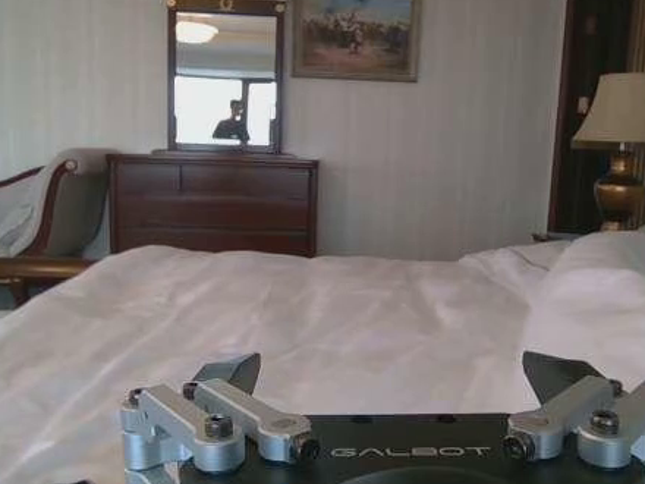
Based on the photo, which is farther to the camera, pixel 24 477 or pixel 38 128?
pixel 38 128

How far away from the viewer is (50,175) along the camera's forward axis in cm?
298.2

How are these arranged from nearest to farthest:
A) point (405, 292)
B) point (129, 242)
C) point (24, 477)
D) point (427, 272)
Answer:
point (24, 477) < point (405, 292) < point (427, 272) < point (129, 242)

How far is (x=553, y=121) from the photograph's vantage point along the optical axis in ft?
12.149

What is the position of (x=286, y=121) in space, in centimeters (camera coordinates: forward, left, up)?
(368.1, 22.4, 76.8)

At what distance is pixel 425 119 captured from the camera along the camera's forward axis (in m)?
3.695

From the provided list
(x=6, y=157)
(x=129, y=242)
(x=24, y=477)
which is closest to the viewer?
(x=24, y=477)

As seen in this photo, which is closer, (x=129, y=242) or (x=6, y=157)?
(x=129, y=242)

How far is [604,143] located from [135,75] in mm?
2720

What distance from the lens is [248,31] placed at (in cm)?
354.7

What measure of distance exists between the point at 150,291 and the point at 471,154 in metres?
2.816

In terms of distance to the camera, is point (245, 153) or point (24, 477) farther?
point (245, 153)

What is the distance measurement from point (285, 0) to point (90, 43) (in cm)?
121.3

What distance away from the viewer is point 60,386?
81.9 cm

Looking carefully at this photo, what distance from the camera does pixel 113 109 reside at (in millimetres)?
3646

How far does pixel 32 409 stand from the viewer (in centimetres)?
75.4

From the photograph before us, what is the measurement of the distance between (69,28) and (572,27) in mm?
3081

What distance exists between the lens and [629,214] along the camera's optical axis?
2.456 meters

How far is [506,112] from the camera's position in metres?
3.694

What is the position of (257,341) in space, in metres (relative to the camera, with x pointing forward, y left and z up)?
(1.015, 0.112, -0.171)

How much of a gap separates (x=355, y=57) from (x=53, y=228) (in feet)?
6.569

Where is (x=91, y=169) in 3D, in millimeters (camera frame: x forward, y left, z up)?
(3096, 1202, 381)

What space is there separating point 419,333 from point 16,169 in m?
3.397
